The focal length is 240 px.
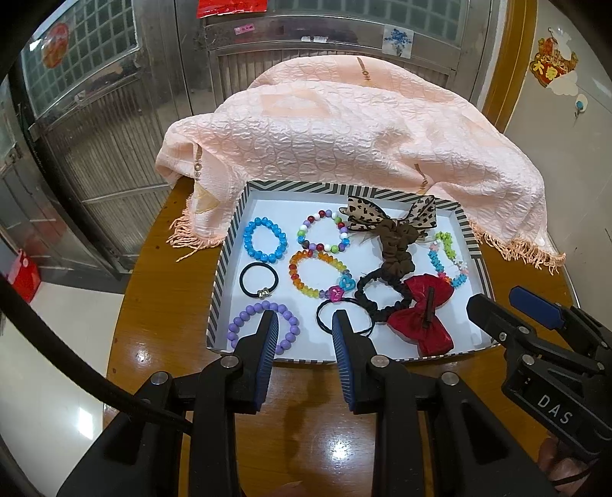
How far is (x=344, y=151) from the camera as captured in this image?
0.30 metres

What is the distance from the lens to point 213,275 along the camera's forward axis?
27.7 cm

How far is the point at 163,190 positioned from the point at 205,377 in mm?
879

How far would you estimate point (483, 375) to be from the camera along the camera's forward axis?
0.675 ft

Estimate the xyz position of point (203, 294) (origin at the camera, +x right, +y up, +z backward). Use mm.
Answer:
(-125, -45, -262)

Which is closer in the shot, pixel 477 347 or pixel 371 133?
pixel 477 347

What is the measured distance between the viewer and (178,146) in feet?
0.87

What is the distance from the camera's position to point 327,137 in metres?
0.28

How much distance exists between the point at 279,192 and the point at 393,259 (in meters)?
0.18

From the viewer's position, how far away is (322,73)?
0.39m

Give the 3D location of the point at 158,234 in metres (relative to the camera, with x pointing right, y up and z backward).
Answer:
(-0.230, 0.035, -0.312)

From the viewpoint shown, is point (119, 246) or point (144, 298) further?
point (119, 246)

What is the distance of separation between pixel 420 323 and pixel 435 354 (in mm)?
40

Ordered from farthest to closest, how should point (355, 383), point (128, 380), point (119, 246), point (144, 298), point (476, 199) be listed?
point (119, 246) → point (476, 199) → point (144, 298) → point (128, 380) → point (355, 383)

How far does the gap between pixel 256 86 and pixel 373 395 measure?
1.970 feet

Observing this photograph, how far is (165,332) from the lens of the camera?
0.759ft

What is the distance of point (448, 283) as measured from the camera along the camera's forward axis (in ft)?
0.87

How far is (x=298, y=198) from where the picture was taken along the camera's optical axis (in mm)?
332

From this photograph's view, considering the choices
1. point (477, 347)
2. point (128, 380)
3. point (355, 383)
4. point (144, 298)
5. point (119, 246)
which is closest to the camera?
point (355, 383)

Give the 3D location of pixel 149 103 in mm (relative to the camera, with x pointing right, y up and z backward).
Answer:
(-451, 438, -451)

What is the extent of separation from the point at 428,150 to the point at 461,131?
0.09 m

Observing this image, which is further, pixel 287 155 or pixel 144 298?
pixel 287 155

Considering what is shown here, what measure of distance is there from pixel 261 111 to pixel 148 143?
549 mm
